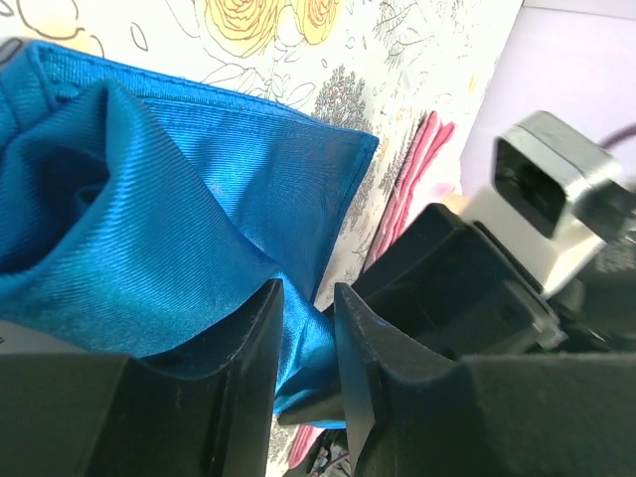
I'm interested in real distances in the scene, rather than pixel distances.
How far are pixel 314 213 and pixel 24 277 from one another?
0.440ft

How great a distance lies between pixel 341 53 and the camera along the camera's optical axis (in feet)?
0.512

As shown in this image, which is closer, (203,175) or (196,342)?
(196,342)

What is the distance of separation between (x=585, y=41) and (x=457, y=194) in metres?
0.377

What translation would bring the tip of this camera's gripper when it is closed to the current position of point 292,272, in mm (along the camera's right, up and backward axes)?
(-7, 3, -42)

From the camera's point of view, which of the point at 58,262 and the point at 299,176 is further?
the point at 299,176

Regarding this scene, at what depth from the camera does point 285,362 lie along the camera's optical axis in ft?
0.553

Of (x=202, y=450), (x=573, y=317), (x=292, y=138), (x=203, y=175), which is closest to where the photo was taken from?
(x=202, y=450)

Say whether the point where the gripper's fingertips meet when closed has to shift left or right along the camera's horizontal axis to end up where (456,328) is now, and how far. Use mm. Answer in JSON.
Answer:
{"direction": "right", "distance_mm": 66}

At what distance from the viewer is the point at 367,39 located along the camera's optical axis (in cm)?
17.3

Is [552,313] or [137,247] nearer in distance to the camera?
[137,247]

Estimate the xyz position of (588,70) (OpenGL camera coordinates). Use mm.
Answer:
(510, 315, -705)

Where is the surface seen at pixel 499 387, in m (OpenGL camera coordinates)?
(0.016, -0.012, -0.032)

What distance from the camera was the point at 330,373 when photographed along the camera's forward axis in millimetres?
184

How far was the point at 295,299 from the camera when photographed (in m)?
0.163

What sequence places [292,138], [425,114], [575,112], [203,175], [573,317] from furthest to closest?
1. [575,112]
2. [425,114]
3. [573,317]
4. [292,138]
5. [203,175]

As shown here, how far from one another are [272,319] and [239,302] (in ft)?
0.088

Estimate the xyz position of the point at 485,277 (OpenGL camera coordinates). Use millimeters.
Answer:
(76, -15, -168)

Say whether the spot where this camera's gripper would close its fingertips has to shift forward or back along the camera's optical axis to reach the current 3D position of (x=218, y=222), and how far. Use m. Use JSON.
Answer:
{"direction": "back", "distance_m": 0.034}

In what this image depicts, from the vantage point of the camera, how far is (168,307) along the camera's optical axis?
104mm

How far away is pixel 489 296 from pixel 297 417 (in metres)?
0.102

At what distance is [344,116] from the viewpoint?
7.24 inches

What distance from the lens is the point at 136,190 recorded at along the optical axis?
0.079 meters

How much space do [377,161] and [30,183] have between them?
0.217 m

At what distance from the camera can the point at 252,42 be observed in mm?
107

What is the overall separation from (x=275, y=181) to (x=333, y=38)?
5.8cm

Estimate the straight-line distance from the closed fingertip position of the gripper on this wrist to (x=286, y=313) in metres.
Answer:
0.018
